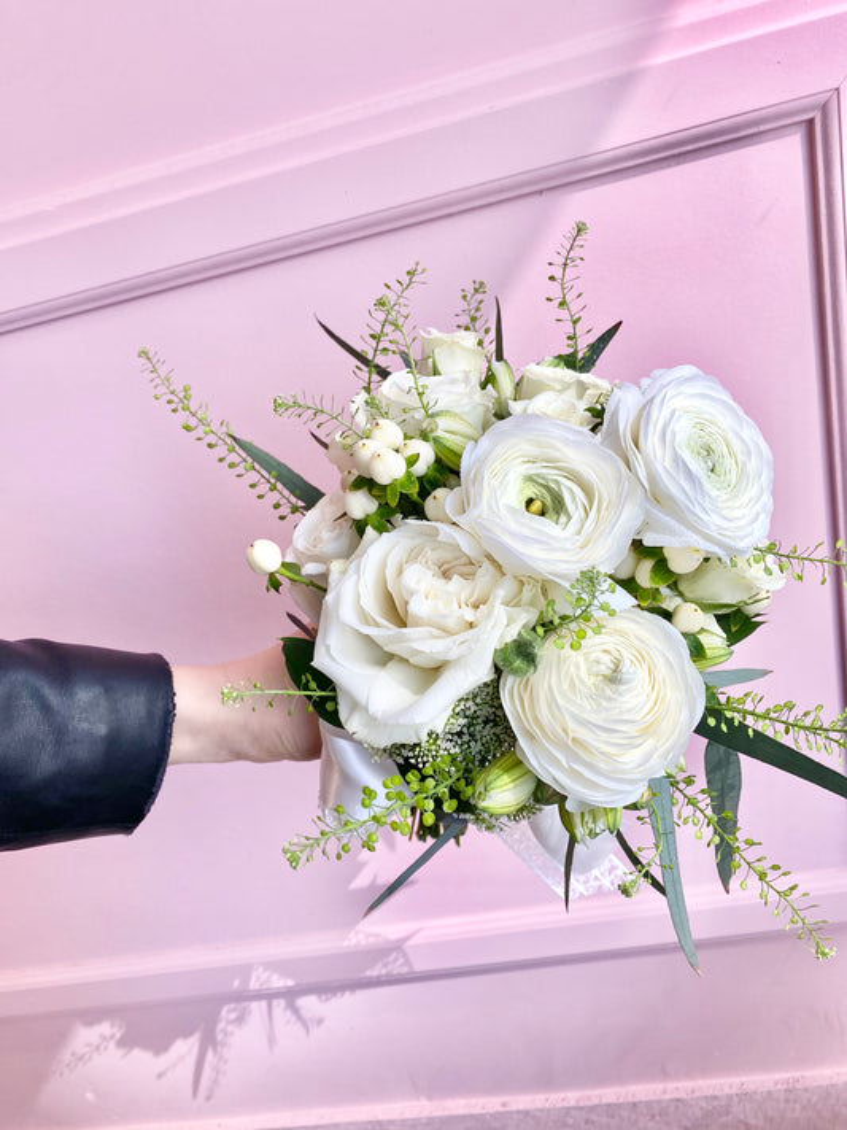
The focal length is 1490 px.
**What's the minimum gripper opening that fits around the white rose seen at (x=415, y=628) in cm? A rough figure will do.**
9

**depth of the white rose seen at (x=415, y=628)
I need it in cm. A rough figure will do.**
59

